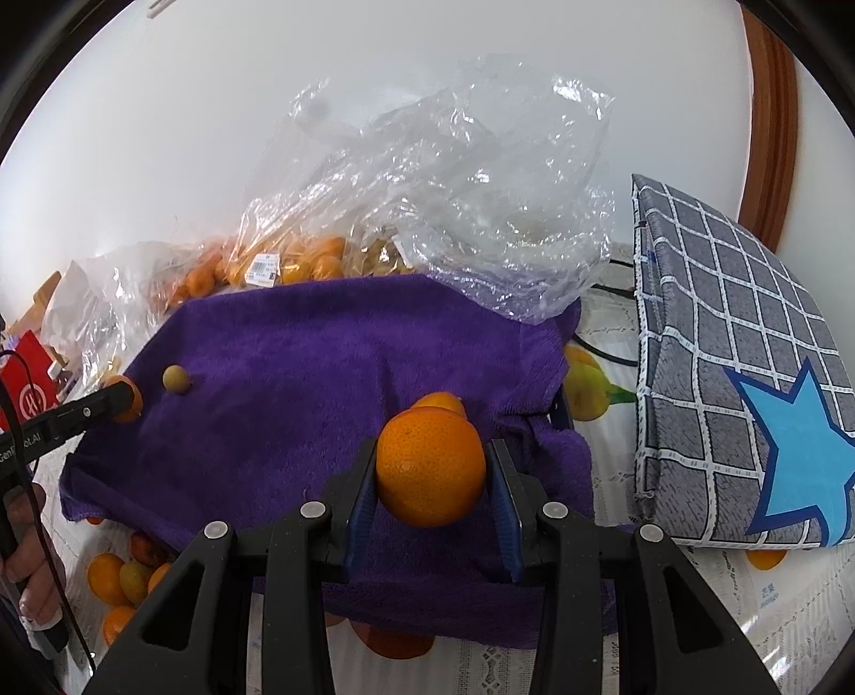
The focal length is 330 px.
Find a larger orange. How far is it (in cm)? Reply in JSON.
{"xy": [432, 466], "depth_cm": 9.4}
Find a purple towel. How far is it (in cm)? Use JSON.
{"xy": [298, 372], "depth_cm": 21.5}
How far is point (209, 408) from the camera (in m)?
0.20
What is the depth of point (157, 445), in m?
0.17
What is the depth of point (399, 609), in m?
0.08
